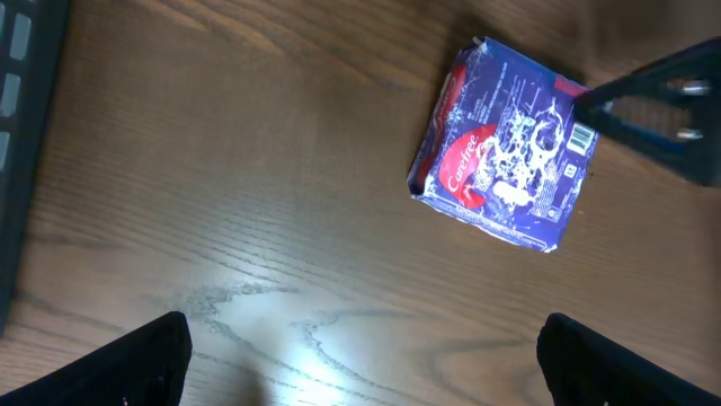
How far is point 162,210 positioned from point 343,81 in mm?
179

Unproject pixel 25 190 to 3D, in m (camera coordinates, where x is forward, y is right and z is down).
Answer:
(0.268, -0.251, -0.010)

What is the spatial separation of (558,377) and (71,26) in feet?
1.203

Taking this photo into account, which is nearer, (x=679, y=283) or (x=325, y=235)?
(x=325, y=235)

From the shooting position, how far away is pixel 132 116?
0.928ft

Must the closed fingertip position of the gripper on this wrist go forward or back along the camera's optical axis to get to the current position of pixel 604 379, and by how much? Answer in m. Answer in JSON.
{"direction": "back", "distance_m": 0.027}

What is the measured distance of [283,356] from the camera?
318 millimetres

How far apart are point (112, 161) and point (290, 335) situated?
0.660 feet

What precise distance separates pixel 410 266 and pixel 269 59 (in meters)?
0.209

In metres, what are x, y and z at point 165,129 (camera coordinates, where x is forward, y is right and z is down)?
(0.287, -0.157, -0.059)

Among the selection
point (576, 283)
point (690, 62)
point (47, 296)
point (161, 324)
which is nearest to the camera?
point (161, 324)

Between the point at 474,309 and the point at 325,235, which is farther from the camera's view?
the point at 474,309

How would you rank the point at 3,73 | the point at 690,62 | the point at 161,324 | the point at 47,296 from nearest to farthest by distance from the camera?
the point at 161,324, the point at 690,62, the point at 3,73, the point at 47,296

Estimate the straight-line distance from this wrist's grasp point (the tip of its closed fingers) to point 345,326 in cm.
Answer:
23.9

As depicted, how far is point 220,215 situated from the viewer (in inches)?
11.76

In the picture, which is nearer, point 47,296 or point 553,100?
point 553,100

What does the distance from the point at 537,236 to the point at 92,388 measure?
280 mm

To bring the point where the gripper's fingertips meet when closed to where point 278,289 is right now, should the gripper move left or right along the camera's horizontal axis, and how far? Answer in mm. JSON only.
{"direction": "left", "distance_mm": 71}

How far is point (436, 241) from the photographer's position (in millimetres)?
324

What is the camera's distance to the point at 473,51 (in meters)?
0.257

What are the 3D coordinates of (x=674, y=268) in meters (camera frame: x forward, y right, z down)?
(0.357, 0.306, 0.064)

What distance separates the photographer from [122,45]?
27.7 cm

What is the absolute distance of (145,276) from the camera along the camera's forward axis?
0.972ft

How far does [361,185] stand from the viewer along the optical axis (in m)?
0.310

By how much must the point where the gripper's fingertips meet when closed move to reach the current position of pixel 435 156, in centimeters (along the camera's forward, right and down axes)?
(16.6, 5.2, -6.8)

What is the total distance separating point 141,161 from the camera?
287mm

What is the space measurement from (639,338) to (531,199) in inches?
8.83
